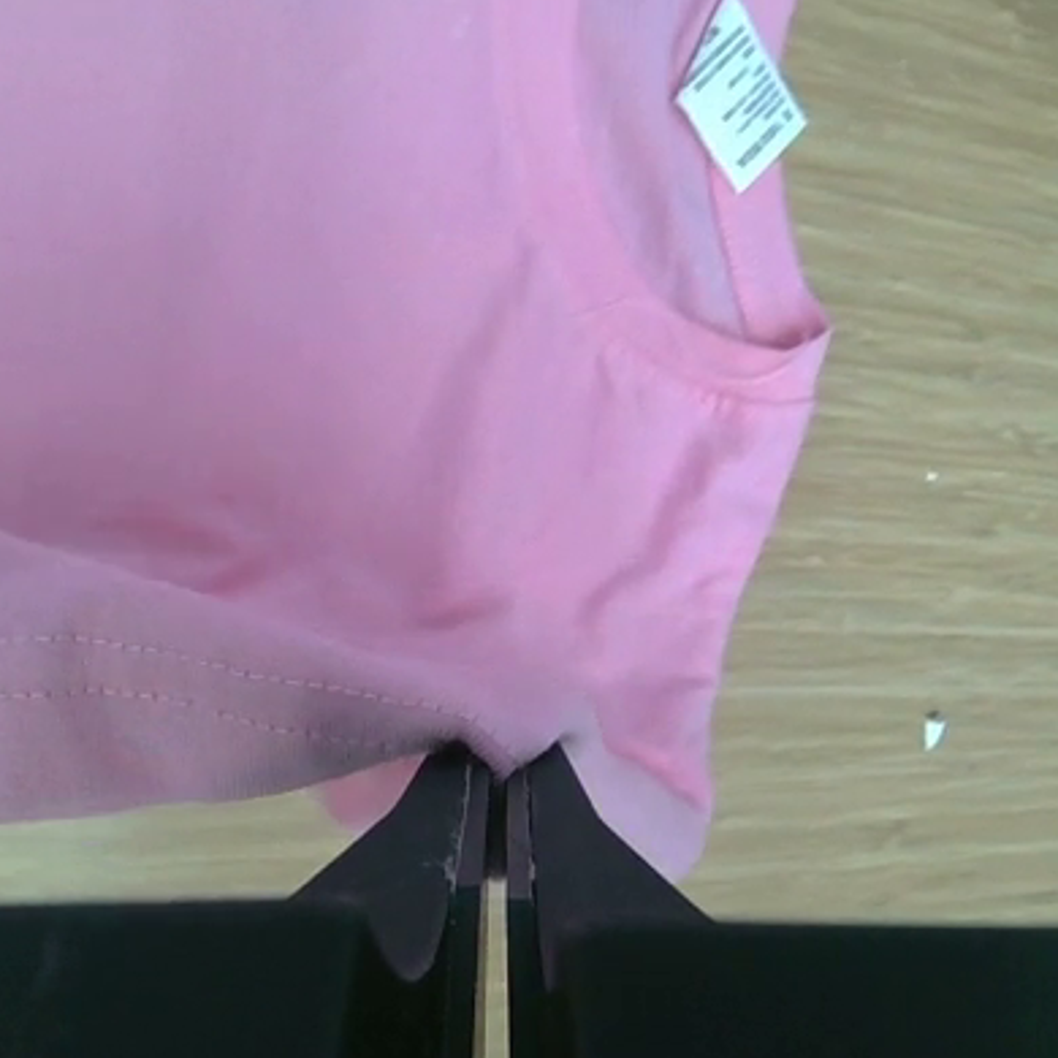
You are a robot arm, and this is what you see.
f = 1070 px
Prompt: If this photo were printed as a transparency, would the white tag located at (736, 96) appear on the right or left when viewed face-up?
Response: Right

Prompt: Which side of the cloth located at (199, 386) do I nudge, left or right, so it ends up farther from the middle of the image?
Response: Right

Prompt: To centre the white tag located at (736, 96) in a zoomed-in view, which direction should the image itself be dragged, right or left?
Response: Left

